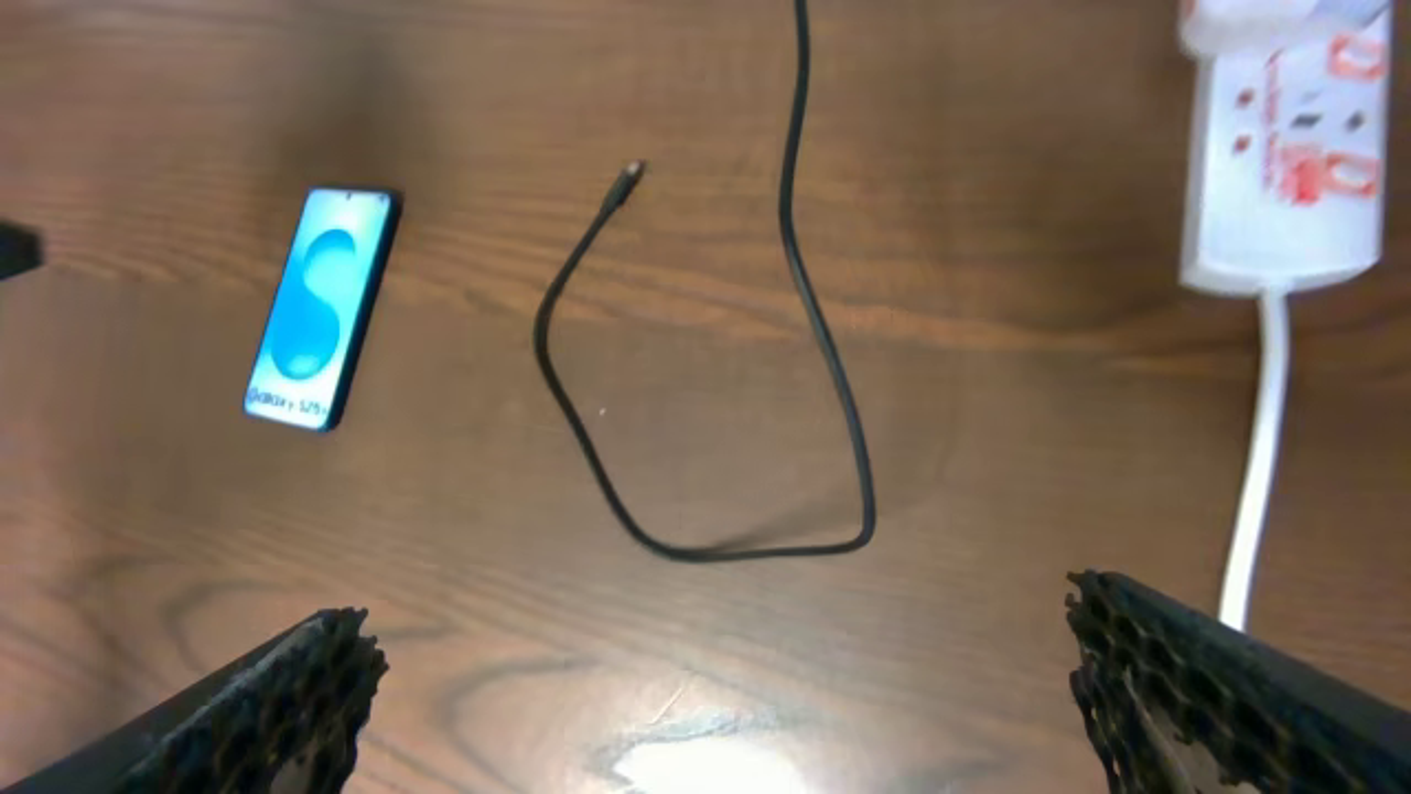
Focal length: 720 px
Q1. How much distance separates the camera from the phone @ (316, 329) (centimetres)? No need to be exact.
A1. 45

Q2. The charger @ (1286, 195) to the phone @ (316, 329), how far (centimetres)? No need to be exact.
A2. 51

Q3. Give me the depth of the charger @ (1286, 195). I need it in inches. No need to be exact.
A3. 12

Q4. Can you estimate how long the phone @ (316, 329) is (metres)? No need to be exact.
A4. 0.15

